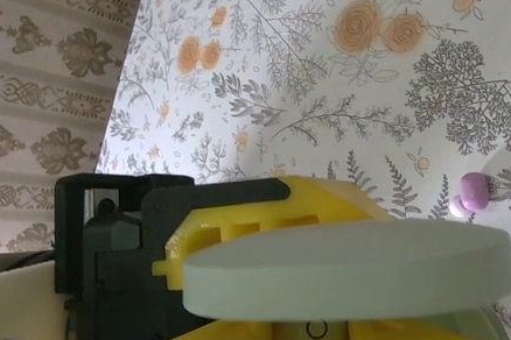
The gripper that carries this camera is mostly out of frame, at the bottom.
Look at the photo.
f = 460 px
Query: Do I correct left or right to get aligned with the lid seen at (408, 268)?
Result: right
